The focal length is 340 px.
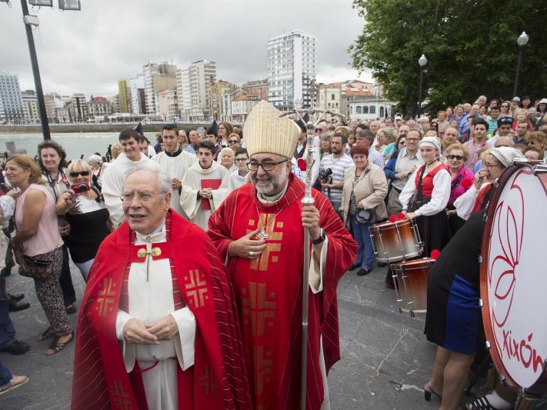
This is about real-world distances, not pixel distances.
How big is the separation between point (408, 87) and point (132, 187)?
20.1m

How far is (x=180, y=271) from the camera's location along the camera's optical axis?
1.98 meters

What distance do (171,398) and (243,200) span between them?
130 centimetres

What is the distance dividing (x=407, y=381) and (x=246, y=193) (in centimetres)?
217

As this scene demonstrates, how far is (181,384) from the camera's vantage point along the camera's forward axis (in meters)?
2.03

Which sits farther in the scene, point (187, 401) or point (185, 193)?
point (185, 193)

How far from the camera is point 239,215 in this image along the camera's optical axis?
7.95 feet

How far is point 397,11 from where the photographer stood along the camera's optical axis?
18466 millimetres

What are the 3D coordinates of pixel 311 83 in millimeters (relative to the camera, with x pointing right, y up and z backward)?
(281, 887, -2507)

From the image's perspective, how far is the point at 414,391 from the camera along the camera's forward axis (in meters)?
2.87

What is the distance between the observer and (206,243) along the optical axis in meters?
2.08

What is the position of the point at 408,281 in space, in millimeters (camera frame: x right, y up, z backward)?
(1324, -756, -3363)

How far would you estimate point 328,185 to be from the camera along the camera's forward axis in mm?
5537

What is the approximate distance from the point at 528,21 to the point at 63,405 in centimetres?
2233

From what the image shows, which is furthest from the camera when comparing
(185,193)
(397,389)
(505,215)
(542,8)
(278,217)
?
(542,8)

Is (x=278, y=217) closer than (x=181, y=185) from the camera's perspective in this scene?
Yes

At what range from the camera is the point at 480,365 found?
2.81 meters

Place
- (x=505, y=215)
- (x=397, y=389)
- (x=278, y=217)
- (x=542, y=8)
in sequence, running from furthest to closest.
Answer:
(x=542, y=8), (x=397, y=389), (x=278, y=217), (x=505, y=215)

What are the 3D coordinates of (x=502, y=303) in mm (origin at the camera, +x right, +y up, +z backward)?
(1203, -516, -1786)

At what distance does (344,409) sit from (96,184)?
5.25 metres

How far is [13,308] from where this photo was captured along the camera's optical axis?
4.39 m

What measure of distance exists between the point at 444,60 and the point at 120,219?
19.5m
